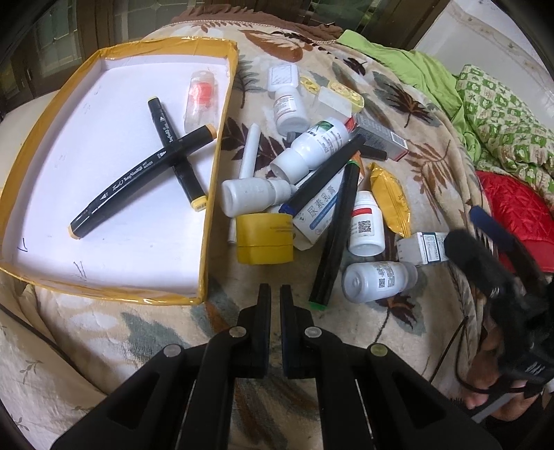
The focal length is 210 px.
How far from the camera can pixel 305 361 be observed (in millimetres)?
67

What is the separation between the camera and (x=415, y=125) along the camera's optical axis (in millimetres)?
301

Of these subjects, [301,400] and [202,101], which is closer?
[301,400]

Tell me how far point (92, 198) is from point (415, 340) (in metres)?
0.358

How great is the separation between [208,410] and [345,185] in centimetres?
19.6

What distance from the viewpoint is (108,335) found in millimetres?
109

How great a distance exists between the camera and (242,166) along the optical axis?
0.181m

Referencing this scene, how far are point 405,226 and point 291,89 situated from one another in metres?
0.192

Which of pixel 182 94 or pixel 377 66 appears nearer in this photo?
pixel 182 94

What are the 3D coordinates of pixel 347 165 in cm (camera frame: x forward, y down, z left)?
(19.8, -6.8, -7.3)

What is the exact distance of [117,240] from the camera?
0.133 meters

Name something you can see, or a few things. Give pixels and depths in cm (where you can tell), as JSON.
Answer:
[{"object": "red quilt", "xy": [512, 211]}, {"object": "yellow jar", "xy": [265, 239], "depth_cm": 13.7}, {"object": "clear orange-filled tube", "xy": [203, 95]}, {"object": "yellow snack packet", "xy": [390, 197], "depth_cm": 17.5}]

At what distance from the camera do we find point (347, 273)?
0.171m

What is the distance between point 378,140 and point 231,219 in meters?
0.215

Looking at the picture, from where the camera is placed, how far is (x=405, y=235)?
0.599 feet

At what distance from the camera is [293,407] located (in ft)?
0.385

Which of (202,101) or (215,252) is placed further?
(202,101)

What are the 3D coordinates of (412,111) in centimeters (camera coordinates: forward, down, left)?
(29.4, -23.3, -26.0)
